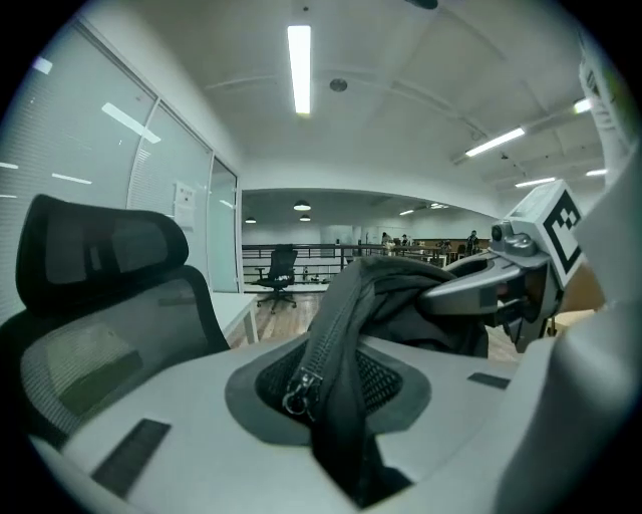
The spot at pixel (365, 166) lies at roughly 2694 mm from the camera.
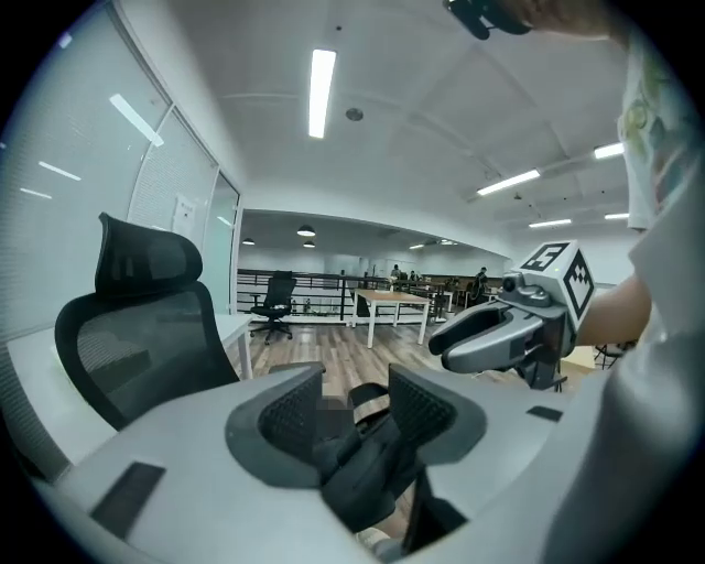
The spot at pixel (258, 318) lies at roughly 2838 mm from the camera.
